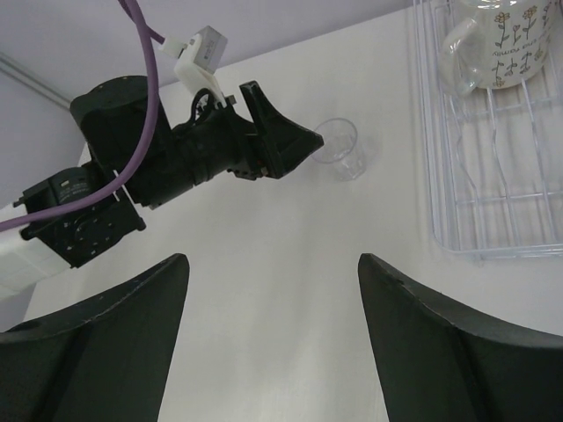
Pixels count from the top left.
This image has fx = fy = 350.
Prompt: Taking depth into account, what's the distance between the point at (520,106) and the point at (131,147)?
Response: Straight line: 42.4 cm.

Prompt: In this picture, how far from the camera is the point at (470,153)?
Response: It's roughly 40.7 cm from the lens.

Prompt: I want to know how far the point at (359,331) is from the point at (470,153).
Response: I'd say 24.8 cm.

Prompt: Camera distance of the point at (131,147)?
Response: I'd estimate 28.6 cm.

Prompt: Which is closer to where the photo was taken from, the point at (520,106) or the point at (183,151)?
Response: That would be the point at (183,151).

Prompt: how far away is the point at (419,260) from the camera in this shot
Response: Close to 39.3 cm.

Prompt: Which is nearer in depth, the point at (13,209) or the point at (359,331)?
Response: Looks like the point at (13,209).

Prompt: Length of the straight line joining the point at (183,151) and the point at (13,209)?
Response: They're about 15.3 cm apart.

